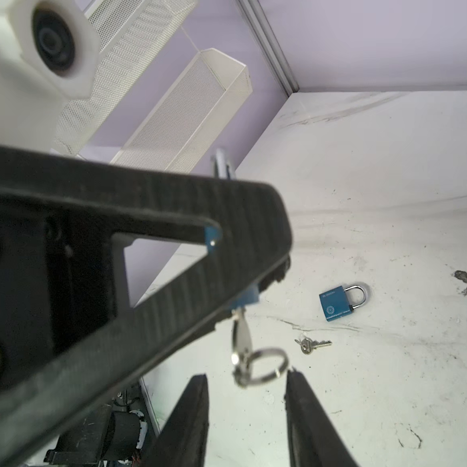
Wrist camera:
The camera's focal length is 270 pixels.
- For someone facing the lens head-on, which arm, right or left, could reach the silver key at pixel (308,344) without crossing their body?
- left
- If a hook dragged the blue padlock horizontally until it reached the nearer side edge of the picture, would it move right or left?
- right
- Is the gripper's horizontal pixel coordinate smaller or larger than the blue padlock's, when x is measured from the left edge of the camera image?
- smaller
